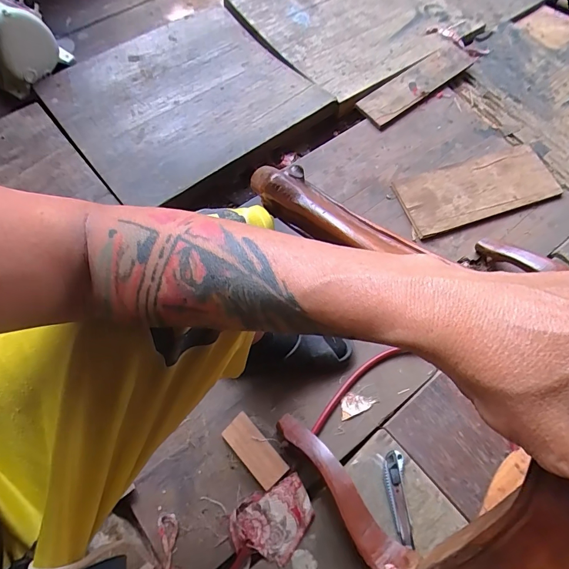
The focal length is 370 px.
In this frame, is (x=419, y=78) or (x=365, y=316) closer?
(x=365, y=316)

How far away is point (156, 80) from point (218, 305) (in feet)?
3.619

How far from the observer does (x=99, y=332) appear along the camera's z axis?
280mm

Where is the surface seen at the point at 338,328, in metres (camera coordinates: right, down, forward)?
(0.027, 0.022, 0.187)

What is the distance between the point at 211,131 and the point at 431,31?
79.7 cm

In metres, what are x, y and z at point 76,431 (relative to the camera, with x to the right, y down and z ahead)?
(-0.166, 0.117, 0.296)

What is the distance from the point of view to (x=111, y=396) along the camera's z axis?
29.2cm

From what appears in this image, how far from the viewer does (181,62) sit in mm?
1112

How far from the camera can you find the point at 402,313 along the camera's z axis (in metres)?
0.166

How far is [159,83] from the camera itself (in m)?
1.060

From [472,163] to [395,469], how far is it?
2.548ft

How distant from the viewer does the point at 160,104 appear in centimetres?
104.7

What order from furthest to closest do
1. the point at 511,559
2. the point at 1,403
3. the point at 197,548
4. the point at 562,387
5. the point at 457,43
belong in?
1. the point at 457,43
2. the point at 197,548
3. the point at 1,403
4. the point at 511,559
5. the point at 562,387

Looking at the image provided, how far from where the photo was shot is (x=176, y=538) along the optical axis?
0.629 metres

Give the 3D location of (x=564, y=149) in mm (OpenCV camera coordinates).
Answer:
(779, -378, 1034)

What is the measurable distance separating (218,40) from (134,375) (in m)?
1.175

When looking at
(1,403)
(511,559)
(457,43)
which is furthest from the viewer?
(457,43)

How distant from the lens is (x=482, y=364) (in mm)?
153

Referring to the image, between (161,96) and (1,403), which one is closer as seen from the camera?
(1,403)

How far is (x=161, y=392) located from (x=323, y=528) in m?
0.494

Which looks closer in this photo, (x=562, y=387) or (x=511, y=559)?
(x=562, y=387)

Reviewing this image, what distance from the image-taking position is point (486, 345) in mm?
152

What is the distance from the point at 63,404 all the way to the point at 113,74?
1141mm
